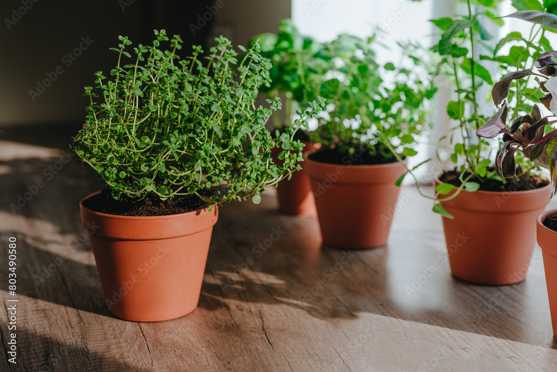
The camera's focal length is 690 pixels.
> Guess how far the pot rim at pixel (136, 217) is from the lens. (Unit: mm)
699mm.
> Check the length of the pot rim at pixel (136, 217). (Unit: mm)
143mm.
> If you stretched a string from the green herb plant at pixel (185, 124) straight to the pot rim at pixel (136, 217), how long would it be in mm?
106mm.
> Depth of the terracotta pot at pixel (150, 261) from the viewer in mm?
719mm.
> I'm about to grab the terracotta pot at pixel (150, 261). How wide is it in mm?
118mm.
